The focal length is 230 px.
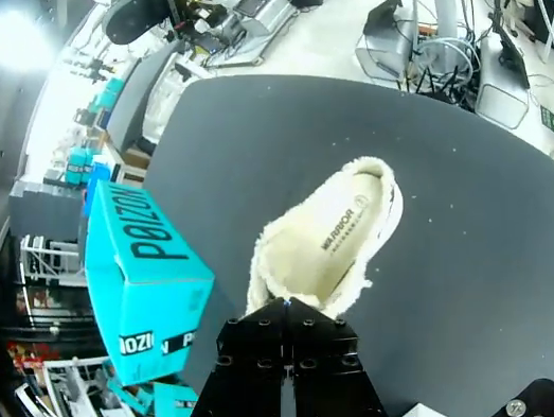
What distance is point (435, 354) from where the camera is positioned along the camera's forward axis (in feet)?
0.52

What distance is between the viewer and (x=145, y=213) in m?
0.42

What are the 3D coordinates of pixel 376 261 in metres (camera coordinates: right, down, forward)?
(0.108, 0.057, 0.222)

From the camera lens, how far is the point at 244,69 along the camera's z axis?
1635 mm

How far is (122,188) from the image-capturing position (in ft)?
1.54

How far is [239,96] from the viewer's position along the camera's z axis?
40.3cm

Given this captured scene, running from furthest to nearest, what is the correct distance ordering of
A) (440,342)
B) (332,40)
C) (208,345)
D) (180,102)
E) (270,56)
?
(270,56)
(332,40)
(180,102)
(208,345)
(440,342)

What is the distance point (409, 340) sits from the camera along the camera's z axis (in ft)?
0.59

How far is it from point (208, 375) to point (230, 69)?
2.15 metres

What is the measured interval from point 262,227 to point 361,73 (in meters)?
1.19

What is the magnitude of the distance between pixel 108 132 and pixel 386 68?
194.8cm

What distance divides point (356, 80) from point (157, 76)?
1072 millimetres

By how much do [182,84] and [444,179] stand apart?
9.518ft

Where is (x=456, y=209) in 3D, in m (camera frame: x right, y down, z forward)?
(0.188, -0.002, 0.181)

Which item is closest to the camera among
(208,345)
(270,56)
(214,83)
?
(208,345)

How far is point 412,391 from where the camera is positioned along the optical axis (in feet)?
0.52

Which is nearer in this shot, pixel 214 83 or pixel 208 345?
pixel 208 345

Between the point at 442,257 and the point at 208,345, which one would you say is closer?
the point at 442,257

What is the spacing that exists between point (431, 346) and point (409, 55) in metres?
1.03

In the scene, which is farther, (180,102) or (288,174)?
(180,102)

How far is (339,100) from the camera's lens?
0.28 m

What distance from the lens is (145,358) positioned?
0.28 meters

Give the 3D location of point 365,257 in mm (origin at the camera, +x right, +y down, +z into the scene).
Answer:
(70, 38, 164)
